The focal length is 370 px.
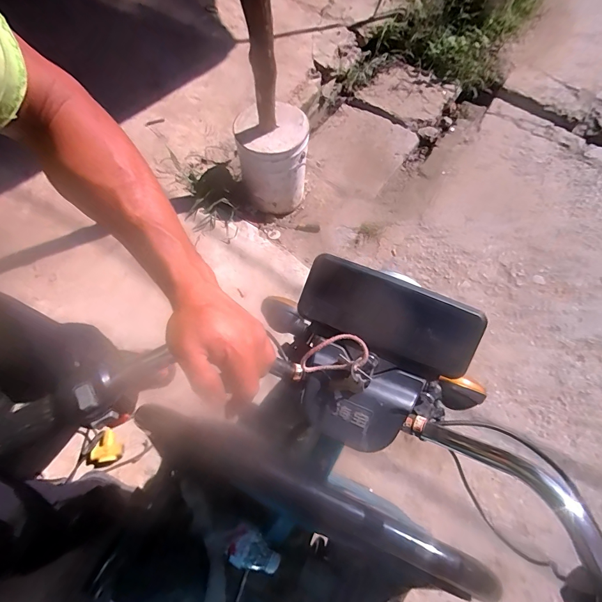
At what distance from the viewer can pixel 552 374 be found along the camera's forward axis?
1.494 m

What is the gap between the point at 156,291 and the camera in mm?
1422

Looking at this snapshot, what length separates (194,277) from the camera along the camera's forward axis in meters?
0.373

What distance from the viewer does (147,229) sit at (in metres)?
0.363

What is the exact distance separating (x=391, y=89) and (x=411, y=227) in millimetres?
1157

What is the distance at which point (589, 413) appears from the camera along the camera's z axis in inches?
55.97

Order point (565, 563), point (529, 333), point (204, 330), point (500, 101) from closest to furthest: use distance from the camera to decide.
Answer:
point (204, 330), point (565, 563), point (529, 333), point (500, 101)

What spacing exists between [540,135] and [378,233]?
1354mm

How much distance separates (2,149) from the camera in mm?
1458

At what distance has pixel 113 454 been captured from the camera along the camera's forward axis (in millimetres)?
1107

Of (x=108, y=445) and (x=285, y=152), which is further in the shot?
(x=285, y=152)

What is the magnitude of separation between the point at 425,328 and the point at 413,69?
2537 mm

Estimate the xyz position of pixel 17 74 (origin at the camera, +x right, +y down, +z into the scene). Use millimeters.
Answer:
(-228, -182, 296)

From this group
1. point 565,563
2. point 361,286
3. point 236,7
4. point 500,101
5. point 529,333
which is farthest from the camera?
point 500,101

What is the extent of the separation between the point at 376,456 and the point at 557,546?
0.598m

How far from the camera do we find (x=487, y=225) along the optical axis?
1.823 m

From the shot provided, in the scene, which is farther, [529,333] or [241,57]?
[241,57]

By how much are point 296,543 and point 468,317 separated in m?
0.709

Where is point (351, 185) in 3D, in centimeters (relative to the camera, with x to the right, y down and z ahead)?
(26.7, -60.6, 193.6)

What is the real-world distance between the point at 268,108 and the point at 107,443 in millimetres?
1248

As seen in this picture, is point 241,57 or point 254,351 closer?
point 254,351

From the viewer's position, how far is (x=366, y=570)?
0.846 metres

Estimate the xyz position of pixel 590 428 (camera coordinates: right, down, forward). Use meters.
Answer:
(1.100, 0.484, 1.399)
